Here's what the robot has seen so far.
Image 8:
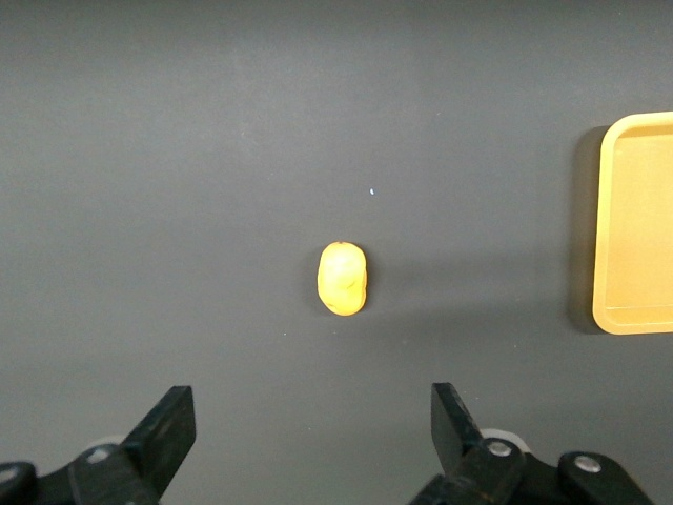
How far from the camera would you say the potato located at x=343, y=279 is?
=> Approximately 47.5 centimeters.
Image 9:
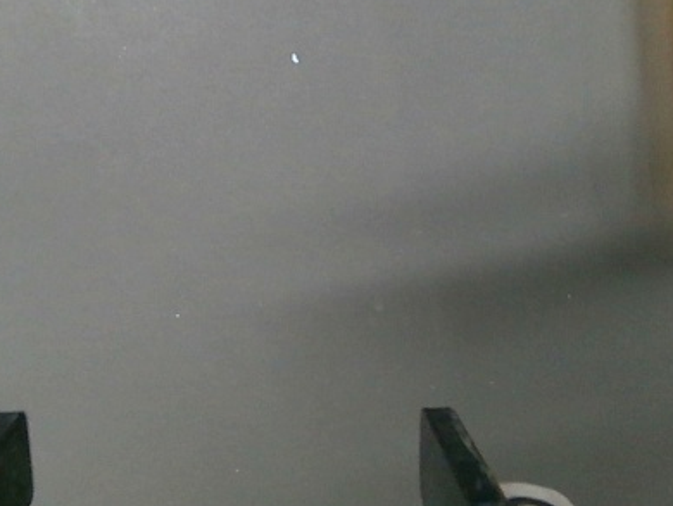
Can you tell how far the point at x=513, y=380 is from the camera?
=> Around 56.6 centimeters.
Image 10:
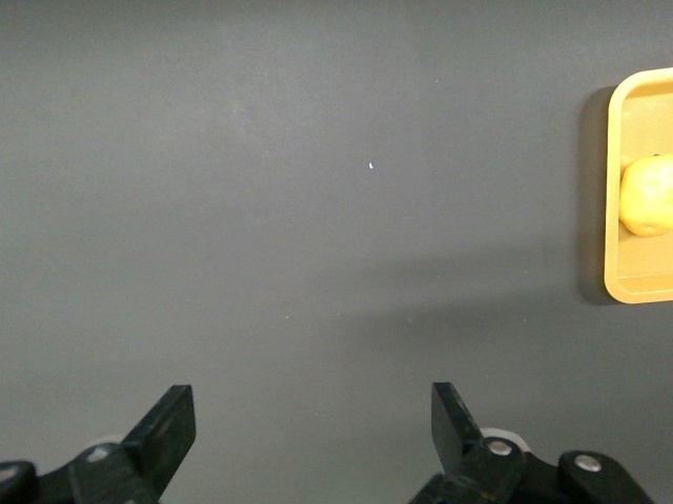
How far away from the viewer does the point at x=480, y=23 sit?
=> It's about 45.6 centimeters away.
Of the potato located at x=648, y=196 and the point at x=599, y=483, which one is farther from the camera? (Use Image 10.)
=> The more distant is the potato located at x=648, y=196.
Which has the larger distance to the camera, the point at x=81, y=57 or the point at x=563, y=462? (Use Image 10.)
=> I think the point at x=81, y=57.
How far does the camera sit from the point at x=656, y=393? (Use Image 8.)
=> Roughly 55.2 centimeters from the viewpoint.
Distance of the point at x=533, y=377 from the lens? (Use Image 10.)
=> The depth is 54.4 centimeters.
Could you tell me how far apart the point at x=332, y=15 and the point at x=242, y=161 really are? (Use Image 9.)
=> approx 12.6 centimeters
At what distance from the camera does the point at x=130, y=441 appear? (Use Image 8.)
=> Looks like 11.6 centimeters.
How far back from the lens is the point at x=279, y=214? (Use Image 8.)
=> 52.0 centimeters, roughly.
